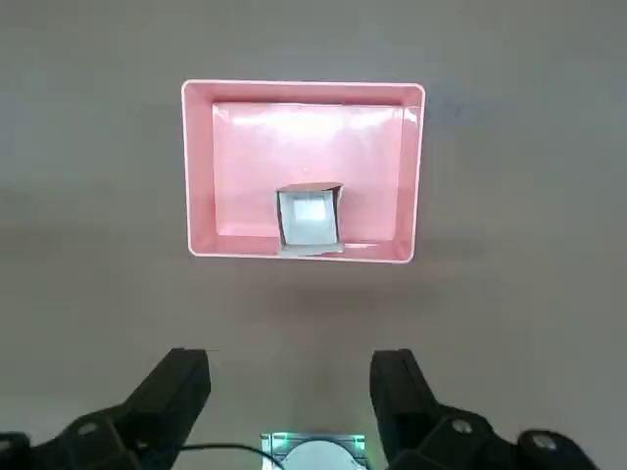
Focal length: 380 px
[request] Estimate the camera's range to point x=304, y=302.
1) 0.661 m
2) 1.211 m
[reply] 1) 0.661 m
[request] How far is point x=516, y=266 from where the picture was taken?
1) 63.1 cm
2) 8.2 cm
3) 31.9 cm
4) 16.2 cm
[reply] 1) 63.1 cm
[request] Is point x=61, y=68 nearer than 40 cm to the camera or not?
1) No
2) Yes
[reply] 1) No
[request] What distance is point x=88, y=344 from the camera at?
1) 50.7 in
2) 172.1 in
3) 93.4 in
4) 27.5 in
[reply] 4) 27.5 in
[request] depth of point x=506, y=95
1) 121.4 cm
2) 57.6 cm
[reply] 2) 57.6 cm
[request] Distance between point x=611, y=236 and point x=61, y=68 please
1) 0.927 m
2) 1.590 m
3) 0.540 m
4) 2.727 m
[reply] 1) 0.927 m
